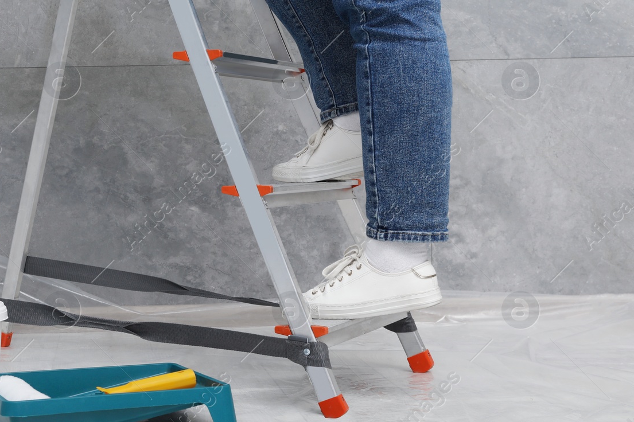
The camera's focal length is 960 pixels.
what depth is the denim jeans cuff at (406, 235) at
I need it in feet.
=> Looks like 5.5 feet.
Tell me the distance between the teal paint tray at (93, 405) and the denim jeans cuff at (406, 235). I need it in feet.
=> Somewhere around 2.0 feet.
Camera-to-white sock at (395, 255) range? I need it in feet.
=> It's 5.6 feet away.
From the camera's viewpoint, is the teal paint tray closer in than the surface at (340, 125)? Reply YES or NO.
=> YES.
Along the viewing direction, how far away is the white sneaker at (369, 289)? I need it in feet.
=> The depth is 5.6 feet.
